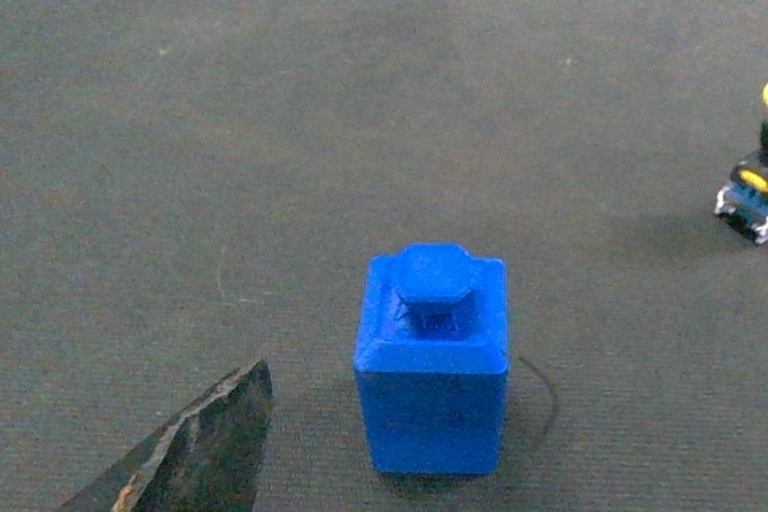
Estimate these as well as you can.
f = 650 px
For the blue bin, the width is 4.4 cm.
